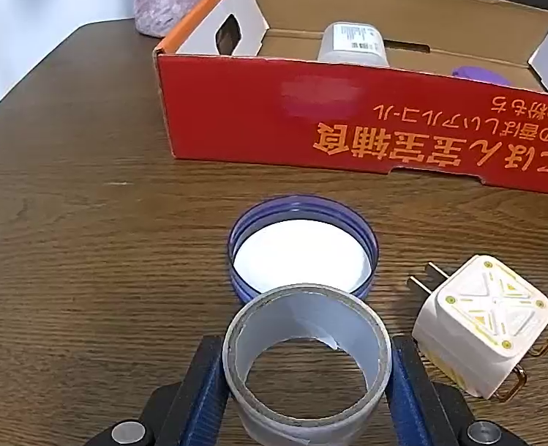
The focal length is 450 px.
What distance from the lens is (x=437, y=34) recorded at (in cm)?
39.5

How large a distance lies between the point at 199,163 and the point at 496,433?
0.227m

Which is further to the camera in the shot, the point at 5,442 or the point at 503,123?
the point at 503,123

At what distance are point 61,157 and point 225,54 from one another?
0.136 m

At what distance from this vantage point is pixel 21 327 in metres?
0.181

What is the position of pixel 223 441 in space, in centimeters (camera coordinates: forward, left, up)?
(14.7, 1.9, -7.8)

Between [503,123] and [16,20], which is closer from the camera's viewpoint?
[503,123]

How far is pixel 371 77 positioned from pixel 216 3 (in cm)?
15.8

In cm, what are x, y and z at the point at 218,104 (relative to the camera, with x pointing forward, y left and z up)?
(23.6, 3.0, 6.4)

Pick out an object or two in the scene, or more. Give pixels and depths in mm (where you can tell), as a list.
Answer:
- brown wooden table [16,278]: 201 mm
- blue lid [303,249]
- grey tape roll [306,410]
- white container [354,44]: 238 mm
- white plug adapter [484,326]: 144 mm
- red cardboard box [382,124]: 232 mm

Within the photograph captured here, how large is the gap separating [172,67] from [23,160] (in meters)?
0.137

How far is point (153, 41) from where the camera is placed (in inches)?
16.67

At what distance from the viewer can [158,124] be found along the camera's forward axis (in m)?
0.301

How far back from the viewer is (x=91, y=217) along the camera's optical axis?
233mm

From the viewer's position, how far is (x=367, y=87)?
0.711 feet

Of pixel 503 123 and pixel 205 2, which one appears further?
pixel 205 2

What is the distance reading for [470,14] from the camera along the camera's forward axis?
37.2 centimetres

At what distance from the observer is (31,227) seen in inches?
8.99
